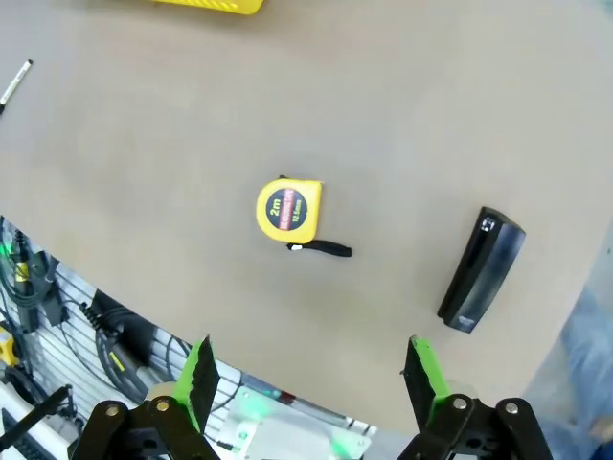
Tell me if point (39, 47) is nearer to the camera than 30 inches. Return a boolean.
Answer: true
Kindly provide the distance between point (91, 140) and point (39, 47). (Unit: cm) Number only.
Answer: 21.6
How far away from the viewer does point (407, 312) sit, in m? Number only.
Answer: 0.337
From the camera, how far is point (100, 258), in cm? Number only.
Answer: 37.6
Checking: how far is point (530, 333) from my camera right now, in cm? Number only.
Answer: 32.3
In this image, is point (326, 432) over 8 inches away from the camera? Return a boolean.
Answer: true
